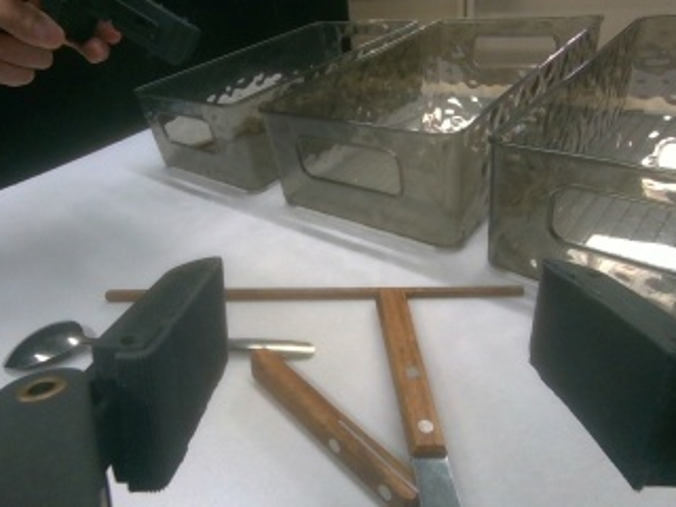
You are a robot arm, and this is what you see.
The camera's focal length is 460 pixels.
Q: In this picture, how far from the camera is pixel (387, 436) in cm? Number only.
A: 18.9
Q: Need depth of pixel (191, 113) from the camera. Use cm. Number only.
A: 38.0
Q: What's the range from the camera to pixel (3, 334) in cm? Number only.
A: 28.2
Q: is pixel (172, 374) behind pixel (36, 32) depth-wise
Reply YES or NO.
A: NO
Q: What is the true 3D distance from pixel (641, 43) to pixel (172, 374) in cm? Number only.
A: 44.1
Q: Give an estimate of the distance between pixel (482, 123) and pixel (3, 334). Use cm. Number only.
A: 31.4
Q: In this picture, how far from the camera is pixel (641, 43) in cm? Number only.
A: 36.6
